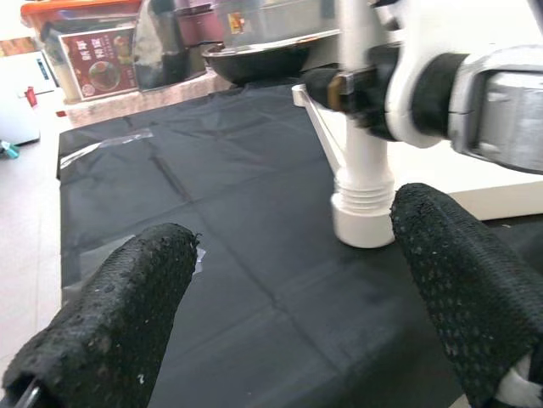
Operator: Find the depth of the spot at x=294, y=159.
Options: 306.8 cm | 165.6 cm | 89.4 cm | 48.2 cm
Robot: 48.2 cm
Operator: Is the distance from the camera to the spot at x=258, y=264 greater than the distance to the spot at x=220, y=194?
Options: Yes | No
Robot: No
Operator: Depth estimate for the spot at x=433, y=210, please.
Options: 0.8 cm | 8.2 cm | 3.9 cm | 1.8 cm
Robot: 8.2 cm
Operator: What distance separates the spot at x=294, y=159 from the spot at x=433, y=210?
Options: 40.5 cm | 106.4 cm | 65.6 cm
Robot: 40.5 cm
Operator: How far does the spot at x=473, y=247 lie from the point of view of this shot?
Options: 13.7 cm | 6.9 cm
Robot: 6.9 cm
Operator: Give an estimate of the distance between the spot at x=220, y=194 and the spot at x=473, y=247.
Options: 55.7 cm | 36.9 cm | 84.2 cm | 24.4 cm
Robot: 36.9 cm
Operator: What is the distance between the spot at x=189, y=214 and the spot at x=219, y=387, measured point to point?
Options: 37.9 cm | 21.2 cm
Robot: 21.2 cm
